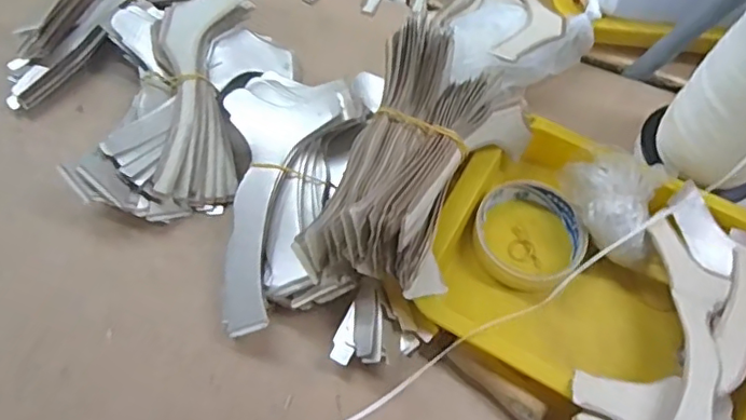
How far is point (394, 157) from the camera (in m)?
0.411
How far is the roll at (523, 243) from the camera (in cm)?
48.0
